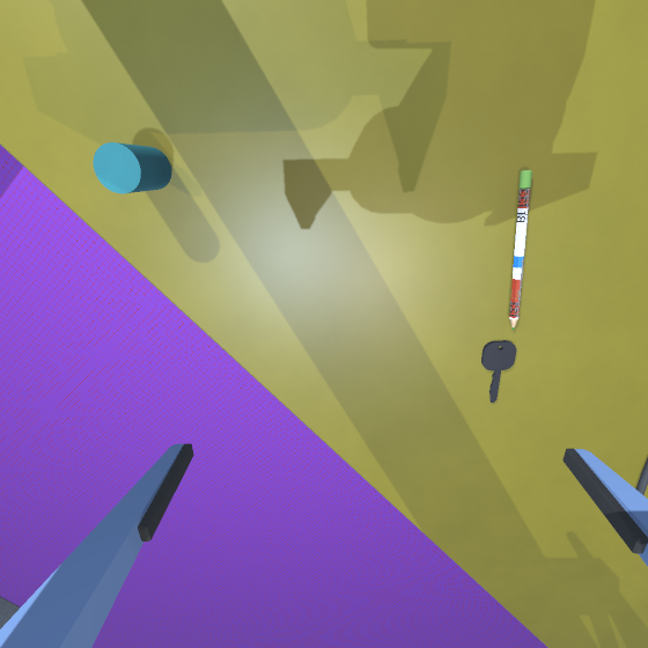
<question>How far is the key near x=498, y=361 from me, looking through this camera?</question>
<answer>29.9 cm.</answer>
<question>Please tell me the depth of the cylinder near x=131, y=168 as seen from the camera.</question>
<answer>21.3 cm.</answer>
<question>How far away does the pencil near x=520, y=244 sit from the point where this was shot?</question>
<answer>25.9 cm.</answer>
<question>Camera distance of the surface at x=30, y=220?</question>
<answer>113.4 cm.</answer>
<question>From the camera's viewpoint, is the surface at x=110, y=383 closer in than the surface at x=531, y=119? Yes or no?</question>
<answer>No.</answer>
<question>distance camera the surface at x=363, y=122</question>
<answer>23.8 cm.</answer>
